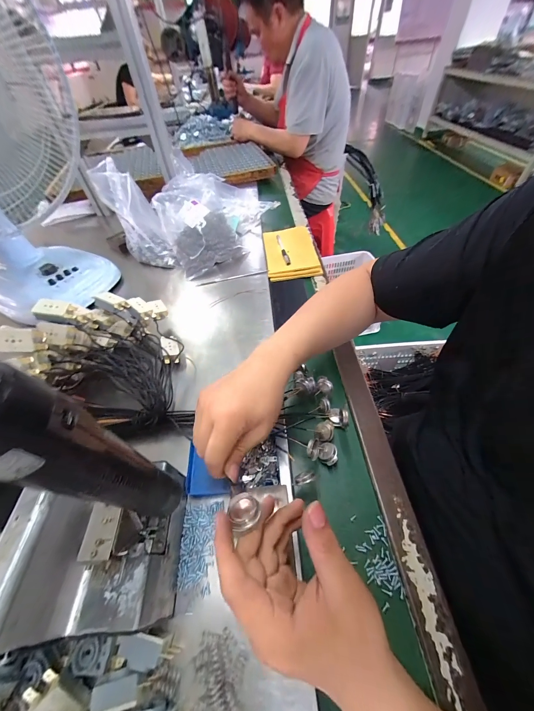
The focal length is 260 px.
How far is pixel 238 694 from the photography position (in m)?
0.215

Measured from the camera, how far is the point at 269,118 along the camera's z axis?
4.754 feet

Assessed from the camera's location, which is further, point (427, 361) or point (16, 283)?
point (427, 361)

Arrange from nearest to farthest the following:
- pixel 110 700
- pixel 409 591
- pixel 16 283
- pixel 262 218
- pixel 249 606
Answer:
pixel 249 606 < pixel 110 700 < pixel 409 591 < pixel 16 283 < pixel 262 218

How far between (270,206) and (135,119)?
413mm

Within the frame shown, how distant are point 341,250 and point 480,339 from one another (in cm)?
229.8

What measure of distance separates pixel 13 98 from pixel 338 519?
756 millimetres

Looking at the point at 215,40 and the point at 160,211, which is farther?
the point at 215,40

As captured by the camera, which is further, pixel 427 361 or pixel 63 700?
pixel 427 361

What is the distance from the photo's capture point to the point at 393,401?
88.1cm

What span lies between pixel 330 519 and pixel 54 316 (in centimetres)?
44.2

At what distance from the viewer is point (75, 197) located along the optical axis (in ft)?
2.813

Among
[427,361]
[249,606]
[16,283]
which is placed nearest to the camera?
[249,606]

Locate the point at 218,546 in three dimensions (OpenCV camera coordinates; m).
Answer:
(-0.032, 0.126, 0.169)

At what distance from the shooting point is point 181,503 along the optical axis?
307 millimetres

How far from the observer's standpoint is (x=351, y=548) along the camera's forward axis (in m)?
0.289

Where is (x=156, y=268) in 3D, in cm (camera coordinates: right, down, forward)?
(-28.4, -22.5, 66.4)

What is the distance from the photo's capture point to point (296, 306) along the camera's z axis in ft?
1.870

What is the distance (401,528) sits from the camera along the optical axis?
29.4 cm

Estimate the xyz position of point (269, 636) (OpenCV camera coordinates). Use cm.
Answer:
(0.1, 16.3, 14.9)

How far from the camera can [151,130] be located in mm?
707

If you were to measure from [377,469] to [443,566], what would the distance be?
10.7 centimetres

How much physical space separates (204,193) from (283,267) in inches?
10.73
